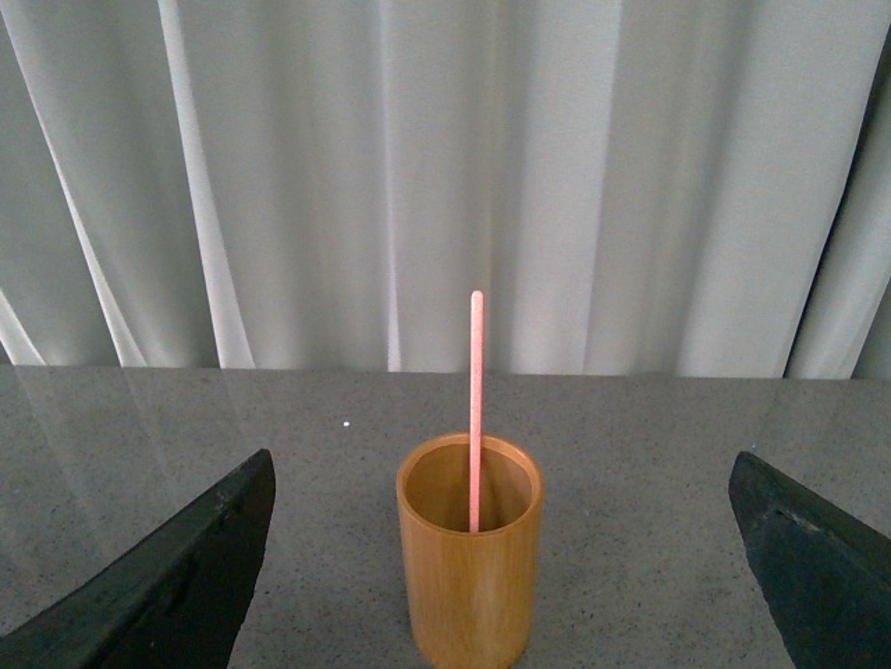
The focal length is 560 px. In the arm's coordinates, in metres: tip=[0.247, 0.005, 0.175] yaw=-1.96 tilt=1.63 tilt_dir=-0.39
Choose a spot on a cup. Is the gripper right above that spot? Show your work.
Cup: at (468, 581)
Spot straight below the gripper: below the image
Error right in the image ≈ -0.002 m
Error up in the image ≈ 0.128 m
Image right, in the arm's axes = (cos(yaw), sin(yaw)) = (cos(-1.96), sin(-1.96)) = (-0.379, -0.925)
Image up, in the arm's axes = (-sin(yaw), cos(yaw)) = (0.925, -0.379)
Move = error right * image right + error up * image up = -0.002 * (-0.379, -0.925) + 0.128 * (0.925, -0.379) = (0.119, -0.047) m
Target = tip + move = (0.247, 0.005) + (0.119, -0.047) = (0.366, -0.042) m
Length of the move = sqrt(0.119^2 + (-0.047)^2) = 0.128 m
Lined up (within 0.02 m)? 0.128 >= 0.02, so no
